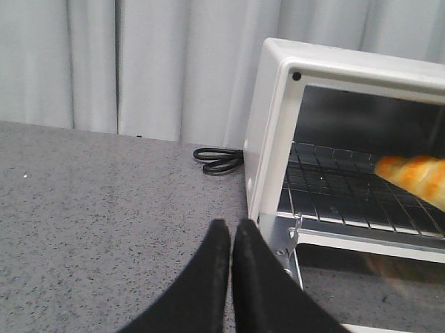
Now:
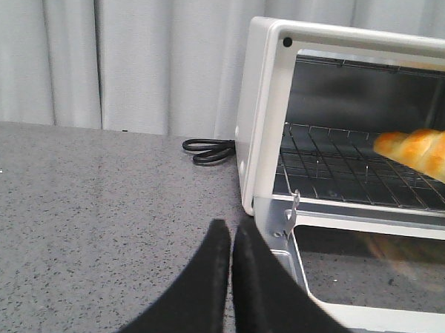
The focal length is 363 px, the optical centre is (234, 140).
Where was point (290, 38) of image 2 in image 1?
[299, 73]
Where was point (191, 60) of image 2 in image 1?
[205, 71]
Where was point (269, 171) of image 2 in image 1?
[275, 189]
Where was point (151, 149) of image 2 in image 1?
[164, 156]
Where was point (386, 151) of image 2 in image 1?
[385, 174]
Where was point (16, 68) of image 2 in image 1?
[39, 74]
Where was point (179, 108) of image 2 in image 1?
[192, 116]
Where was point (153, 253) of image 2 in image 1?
[165, 263]
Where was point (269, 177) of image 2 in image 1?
[275, 195]
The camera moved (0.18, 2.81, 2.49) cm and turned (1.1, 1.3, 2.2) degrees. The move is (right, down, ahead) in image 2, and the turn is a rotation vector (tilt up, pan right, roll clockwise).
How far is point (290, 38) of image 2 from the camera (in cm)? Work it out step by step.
Same point in image 1: (299, 73)
Lens distortion: small
Without the rotation = (299, 73) rotated by (-1.1, -1.3, -2.2) degrees = (288, 78)
Parallax in y = 78 - 38 = 40 px
Pixels from centre = 78 - 140 = -62 px
Depth = (focal length * move down - pixels from centre * move ahead) / parallax = (363 * 2.81 - (-62) * 2.49) / 40 = (1020.03 - (-154.38)) / 40 = 1174.41 / 40 = 29.4 cm
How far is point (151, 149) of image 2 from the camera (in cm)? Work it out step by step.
Same point in image 1: (164, 156)
Lens distortion: small
Without the rotation = (164, 156) rotated by (-1.1, -1.3, -2.2) degrees = (156, 166)
Parallax in y = 166 - 149 = 17 px
Pixels from centre = 166 - 140 = 26 px
Depth = (focal length * move down - pixels from centre * move ahead) / parallax = (363 * 2.81 - 26 * 2.49) / 17 = (1020.03 - 64.74) / 17 = 955.29 / 17 = 56.2 cm
